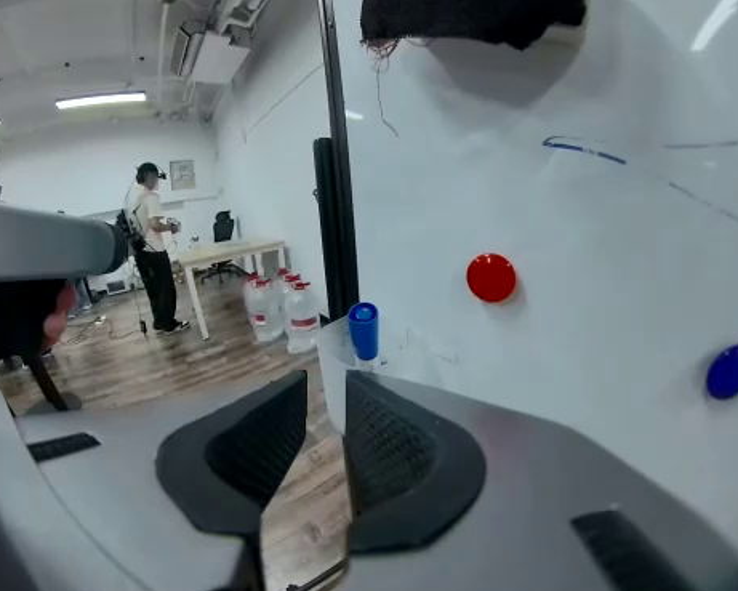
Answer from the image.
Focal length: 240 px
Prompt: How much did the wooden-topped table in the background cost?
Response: I can't tell the table's price from this photo.

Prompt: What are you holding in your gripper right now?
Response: Nothing, as far as I can see.

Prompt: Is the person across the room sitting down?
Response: No, the person is standing.

Prompt: how far past the round red magnet @ (492, 279) is point (351, 165), depth-wise
Tell me briefly.
Response: About 5 cm further away.

